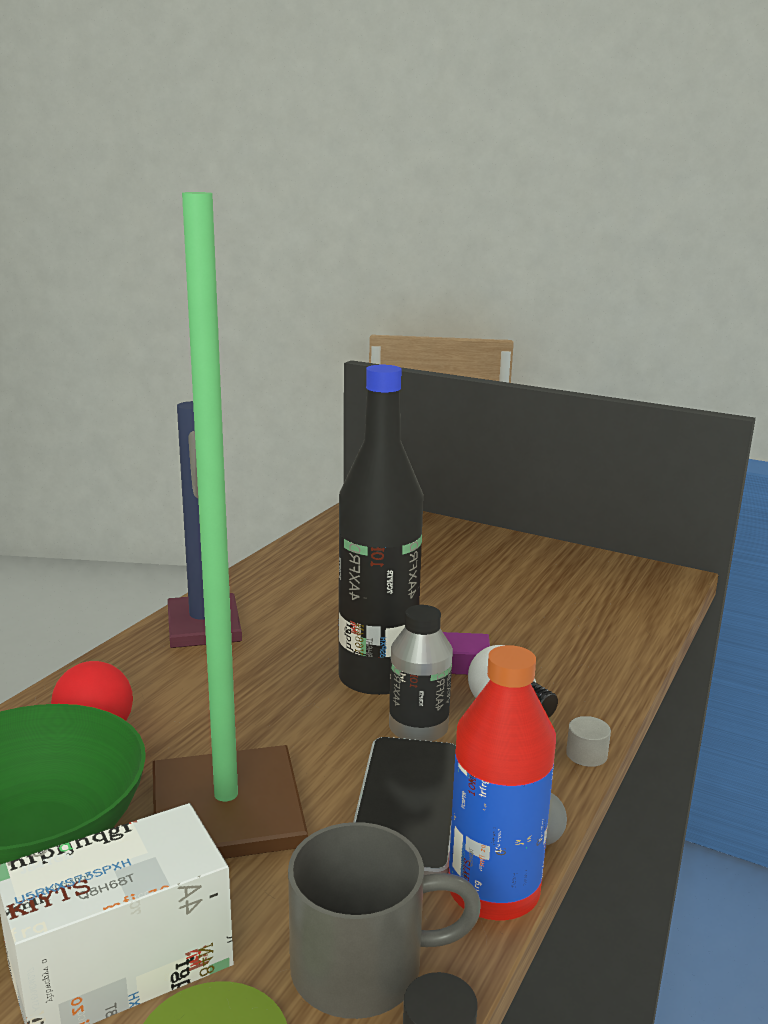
camera depth of the cylinder located at (588, 741): 796 mm.
the bottle located at (420, 677) or the box located at (115, 918) in front: The box.
depth reading for the mug located at (365, 946): 552 mm.
the surface at (766, 362) camera range: 2900 mm.
